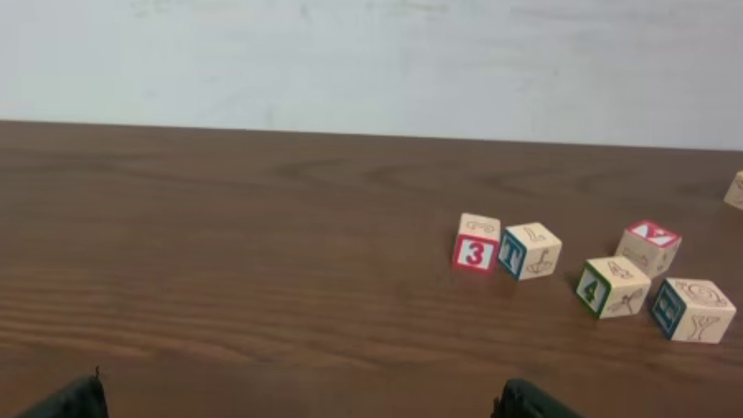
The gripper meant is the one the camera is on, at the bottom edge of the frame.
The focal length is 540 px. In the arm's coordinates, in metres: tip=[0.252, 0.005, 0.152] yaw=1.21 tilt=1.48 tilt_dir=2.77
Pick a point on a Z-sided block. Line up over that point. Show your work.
Z-sided block: at (692, 311)
Where the gripper would land: below the picture
Gap right in the picture ≈ 0.248 m
Gap up in the picture ≈ 0.187 m
Picture right, in the arm's axes = (cos(yaw), sin(yaw)) = (cos(1.21), sin(1.21)) = (0.353, 0.936)
Picture up, in the arm's axes = (-sin(yaw), cos(yaw)) = (-0.936, 0.353)
Move = gap right * picture right + gap up * picture up = 0.248 * (0.353, 0.936) + 0.187 * (-0.936, 0.353) = (-0.087, 0.298) m
Goal = tip + move = (0.252, 0.005) + (-0.087, 0.298) = (0.165, 0.303) m
Distance to move = sqrt((-0.087)^2 + 0.298^2) = 0.310 m
Lined up before the move (within 0.02 m)? 0.310 >= 0.02, so no
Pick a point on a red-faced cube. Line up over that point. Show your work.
Red-faced cube: at (481, 228)
Where the gripper would land: below the picture
Gap right in the picture ≈ 0.138 m
Gap up in the picture ≈ 0.270 m
Picture right, in the arm's axes = (cos(yaw), sin(yaw)) = (cos(1.21), sin(1.21)) = (0.353, 0.936)
Picture up, in the arm's axes = (-sin(yaw), cos(yaw)) = (-0.936, 0.353)
Move = gap right * picture right + gap up * picture up = 0.138 * (0.353, 0.936) + 0.270 * (-0.936, 0.353) = (-0.204, 0.224) m
Goal = tip + move = (0.252, 0.005) + (-0.204, 0.224) = (0.048, 0.229) m
Distance to move = sqrt((-0.204)^2 + 0.224^2) = 0.303 m
Lined up before the move (within 0.02 m)? 0.303 >= 0.02, so no
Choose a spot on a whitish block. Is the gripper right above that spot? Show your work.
Whitish block: at (532, 248)
Where the gripper would land: below the picture
Gap right in the picture ≈ 0.168 m
Gap up in the picture ≈ 0.246 m
Picture right, in the arm's axes = (cos(yaw), sin(yaw)) = (cos(1.21), sin(1.21)) = (0.353, 0.936)
Picture up, in the arm's axes = (-sin(yaw), cos(yaw)) = (-0.936, 0.353)
Move = gap right * picture right + gap up * picture up = 0.168 * (0.353, 0.936) + 0.246 * (-0.936, 0.353) = (-0.171, 0.244) m
Goal = tip + move = (0.252, 0.005) + (-0.171, 0.244) = (0.081, 0.249) m
Distance to move = sqrt((-0.171)^2 + 0.244^2) = 0.298 m
Lined up (within 0.02 m)? 0.298 >= 0.02, so no
